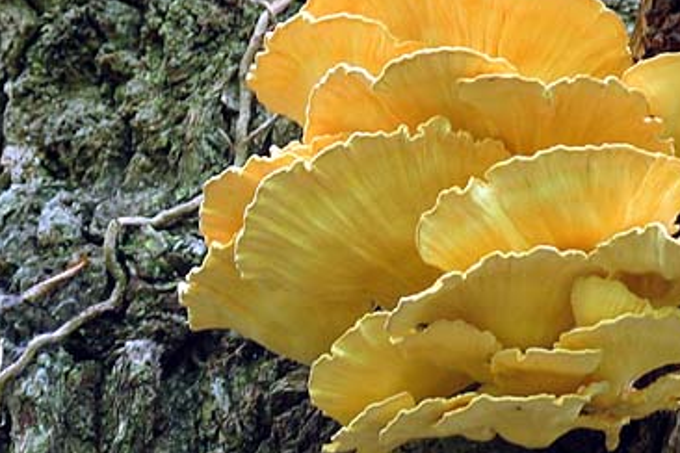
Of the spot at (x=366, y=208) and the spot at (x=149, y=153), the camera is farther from the spot at (x=149, y=153).
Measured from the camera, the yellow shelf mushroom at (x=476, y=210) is 74.6 cm away.
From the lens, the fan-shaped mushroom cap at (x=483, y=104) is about 78.5 cm away.
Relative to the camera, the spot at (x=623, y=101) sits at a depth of 78.6 cm.
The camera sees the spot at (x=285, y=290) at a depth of 82.6 cm.
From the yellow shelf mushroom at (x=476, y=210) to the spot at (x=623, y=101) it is 10.9 cm.
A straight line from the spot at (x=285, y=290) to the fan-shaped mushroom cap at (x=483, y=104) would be 16.1 cm long.
